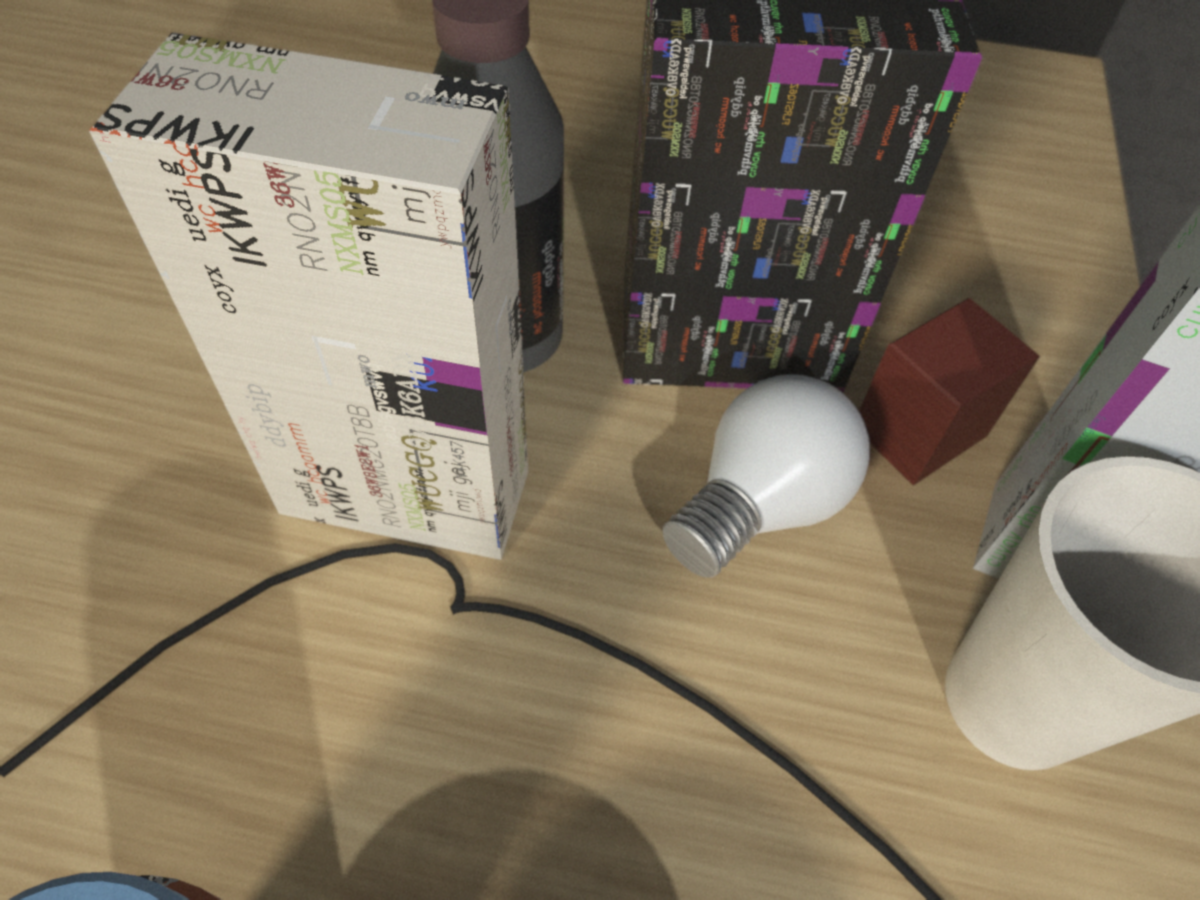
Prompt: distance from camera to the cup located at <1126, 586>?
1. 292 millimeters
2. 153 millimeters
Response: 1. 292 millimeters

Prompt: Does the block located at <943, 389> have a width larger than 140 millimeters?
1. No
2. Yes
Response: 1. No

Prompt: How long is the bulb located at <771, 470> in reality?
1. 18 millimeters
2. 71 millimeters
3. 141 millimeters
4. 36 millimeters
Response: 2. 71 millimeters

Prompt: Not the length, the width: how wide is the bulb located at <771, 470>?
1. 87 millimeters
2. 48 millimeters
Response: 2. 48 millimeters

